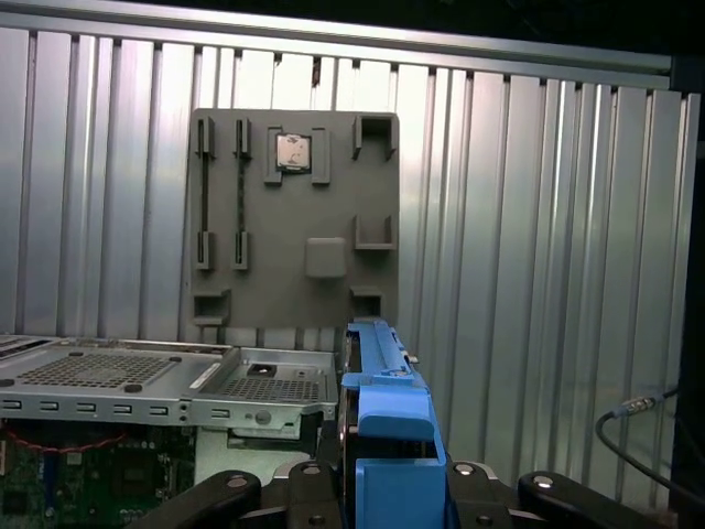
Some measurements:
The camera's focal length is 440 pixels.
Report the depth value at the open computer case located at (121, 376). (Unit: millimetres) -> 309 millimetres
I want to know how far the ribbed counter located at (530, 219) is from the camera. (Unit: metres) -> 0.458 metres
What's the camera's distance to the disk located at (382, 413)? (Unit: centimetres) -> 11.0 centimetres
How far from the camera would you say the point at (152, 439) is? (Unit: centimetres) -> 41.7 centimetres
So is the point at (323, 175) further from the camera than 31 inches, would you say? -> no
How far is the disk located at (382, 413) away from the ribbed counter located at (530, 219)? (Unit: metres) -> 0.402 metres
